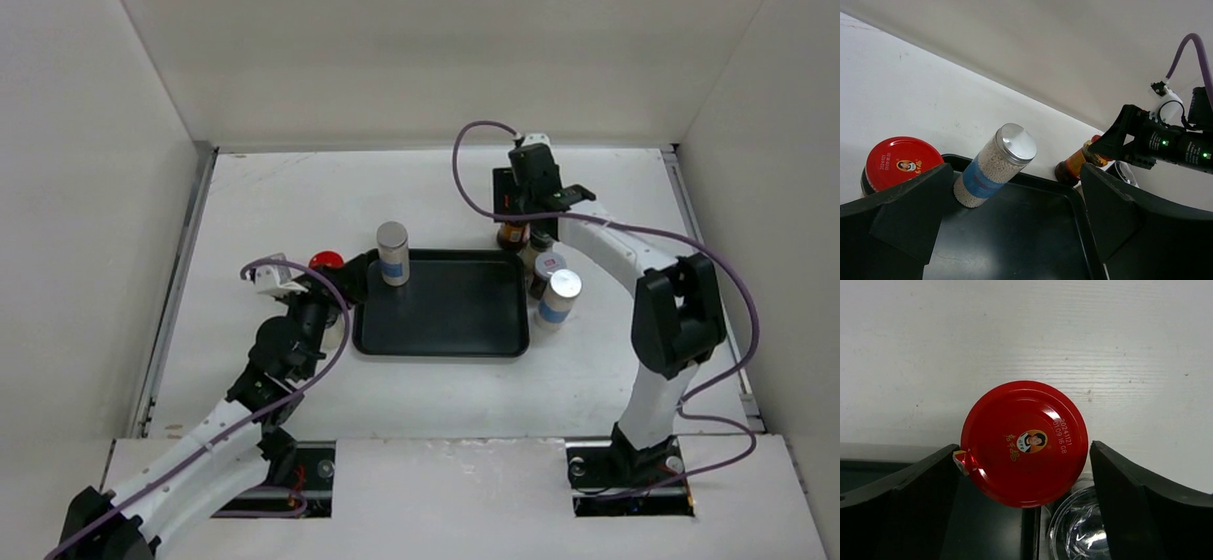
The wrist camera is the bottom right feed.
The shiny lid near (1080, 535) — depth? roughly 14.2 centimetres
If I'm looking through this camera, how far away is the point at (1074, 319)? roughly 26.4 centimetres
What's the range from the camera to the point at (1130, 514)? roughly 8.8 centimetres
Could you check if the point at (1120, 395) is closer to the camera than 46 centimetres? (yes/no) yes
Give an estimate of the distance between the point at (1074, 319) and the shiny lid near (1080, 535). roughly 20.6 centimetres
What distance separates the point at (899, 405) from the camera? roughly 26.6 centimetres
